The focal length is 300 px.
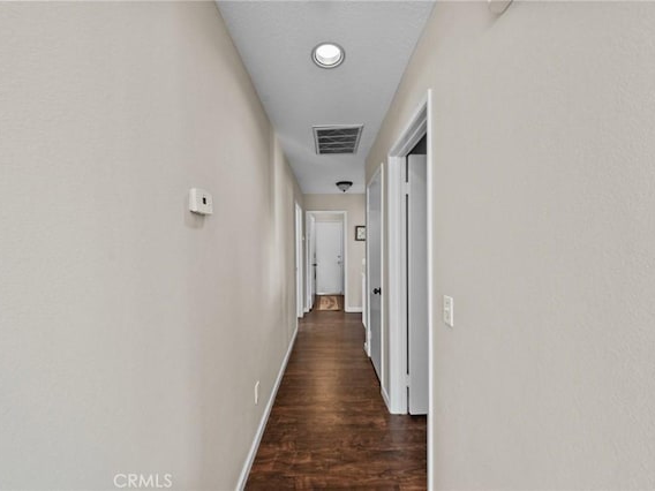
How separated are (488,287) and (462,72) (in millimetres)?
759

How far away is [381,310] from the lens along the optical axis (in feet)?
9.24

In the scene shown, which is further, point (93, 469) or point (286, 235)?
point (286, 235)

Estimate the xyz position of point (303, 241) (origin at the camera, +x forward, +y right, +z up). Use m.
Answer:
(5.76, -0.47, 0.08)

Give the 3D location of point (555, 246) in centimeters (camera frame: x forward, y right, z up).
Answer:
(64, 49, 0)

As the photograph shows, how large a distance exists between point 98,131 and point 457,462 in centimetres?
157

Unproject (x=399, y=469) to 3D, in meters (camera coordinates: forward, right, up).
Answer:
(1.80, 0.43, -1.36)

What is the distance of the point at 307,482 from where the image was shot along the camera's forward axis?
1.69m

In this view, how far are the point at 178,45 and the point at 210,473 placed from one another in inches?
63.7

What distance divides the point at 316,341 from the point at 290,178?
227 cm

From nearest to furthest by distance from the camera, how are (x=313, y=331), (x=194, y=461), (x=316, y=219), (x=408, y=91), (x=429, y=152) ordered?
(x=194, y=461) < (x=429, y=152) < (x=408, y=91) < (x=313, y=331) < (x=316, y=219)

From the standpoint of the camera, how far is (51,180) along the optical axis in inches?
21.4

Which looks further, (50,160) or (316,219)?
(316,219)

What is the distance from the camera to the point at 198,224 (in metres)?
1.15

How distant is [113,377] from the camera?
2.26 feet

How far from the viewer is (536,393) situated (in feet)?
2.31

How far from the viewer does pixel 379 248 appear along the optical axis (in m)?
2.95

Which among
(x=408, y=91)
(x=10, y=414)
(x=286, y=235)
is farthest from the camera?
(x=286, y=235)

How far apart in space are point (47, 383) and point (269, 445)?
1812 mm

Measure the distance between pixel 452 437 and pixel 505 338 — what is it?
622 mm

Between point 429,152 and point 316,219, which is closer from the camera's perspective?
point 429,152

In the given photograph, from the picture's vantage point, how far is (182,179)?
1.03 m

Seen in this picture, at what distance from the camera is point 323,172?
429 centimetres
